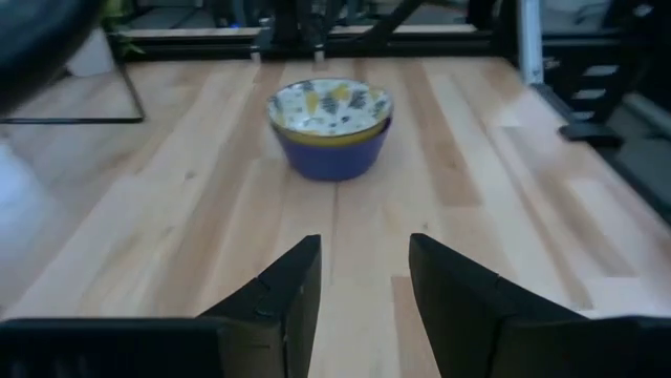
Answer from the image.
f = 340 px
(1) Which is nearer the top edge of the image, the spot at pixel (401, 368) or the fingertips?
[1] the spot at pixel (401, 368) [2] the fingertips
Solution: 2
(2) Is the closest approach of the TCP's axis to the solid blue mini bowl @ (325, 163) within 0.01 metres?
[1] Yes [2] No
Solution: 2
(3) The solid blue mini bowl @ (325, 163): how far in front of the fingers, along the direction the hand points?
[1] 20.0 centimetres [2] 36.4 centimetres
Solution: 1
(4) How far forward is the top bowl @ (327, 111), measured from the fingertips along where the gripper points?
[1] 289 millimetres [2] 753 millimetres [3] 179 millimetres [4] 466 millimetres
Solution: 1
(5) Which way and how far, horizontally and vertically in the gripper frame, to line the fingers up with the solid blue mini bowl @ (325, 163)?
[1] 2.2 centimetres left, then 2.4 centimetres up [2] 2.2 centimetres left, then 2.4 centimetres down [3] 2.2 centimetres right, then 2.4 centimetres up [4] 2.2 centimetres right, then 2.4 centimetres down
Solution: 2
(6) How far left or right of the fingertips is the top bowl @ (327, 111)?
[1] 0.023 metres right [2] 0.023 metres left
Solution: 2
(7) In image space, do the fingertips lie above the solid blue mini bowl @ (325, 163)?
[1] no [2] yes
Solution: 1
